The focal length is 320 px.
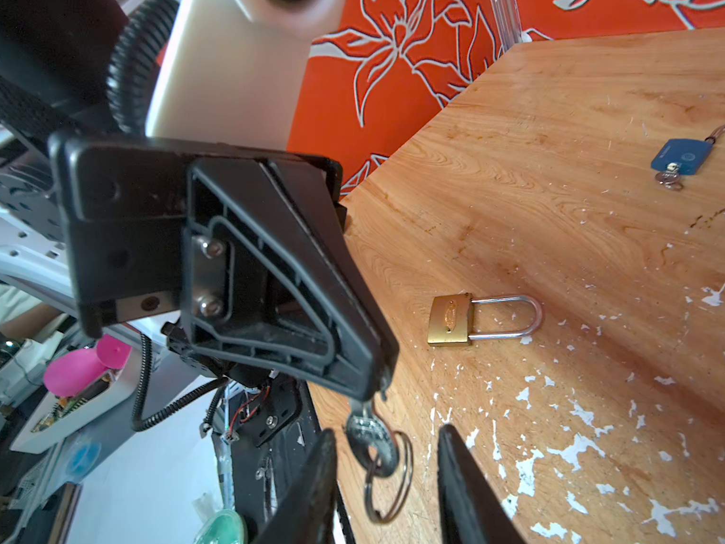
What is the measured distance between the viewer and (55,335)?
1.140m

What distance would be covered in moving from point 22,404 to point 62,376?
1.603 feet

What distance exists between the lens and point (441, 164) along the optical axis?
1.818ft

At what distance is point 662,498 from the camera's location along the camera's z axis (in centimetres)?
19.3

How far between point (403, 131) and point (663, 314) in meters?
0.605

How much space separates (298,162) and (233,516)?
0.373 metres

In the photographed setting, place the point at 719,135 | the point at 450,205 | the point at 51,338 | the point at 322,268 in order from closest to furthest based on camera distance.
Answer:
the point at 322,268, the point at 719,135, the point at 450,205, the point at 51,338

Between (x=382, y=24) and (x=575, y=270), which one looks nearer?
(x=575, y=270)

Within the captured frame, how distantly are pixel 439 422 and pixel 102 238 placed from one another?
28.7 centimetres

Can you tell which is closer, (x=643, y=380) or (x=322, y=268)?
(x=322, y=268)

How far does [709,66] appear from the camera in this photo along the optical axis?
1.157 feet

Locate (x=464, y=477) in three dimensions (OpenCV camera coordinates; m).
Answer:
(0.023, 0.043, 0.071)

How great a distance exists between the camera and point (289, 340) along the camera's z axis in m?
0.103

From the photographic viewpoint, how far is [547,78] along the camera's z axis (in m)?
0.528

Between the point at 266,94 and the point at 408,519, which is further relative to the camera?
the point at 408,519

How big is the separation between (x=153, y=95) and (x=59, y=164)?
3.9 cm

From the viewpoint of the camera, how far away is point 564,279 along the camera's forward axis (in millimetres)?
309

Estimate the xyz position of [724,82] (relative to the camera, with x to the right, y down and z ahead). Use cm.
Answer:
(42.2, -20.6, 32.8)

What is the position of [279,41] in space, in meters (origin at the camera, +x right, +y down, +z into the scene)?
(-0.027, -0.071, 0.105)

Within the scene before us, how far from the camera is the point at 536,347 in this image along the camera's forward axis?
11.37 inches

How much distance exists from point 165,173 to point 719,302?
0.364 m

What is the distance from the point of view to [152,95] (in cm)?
11.5

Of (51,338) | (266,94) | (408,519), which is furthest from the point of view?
(51,338)
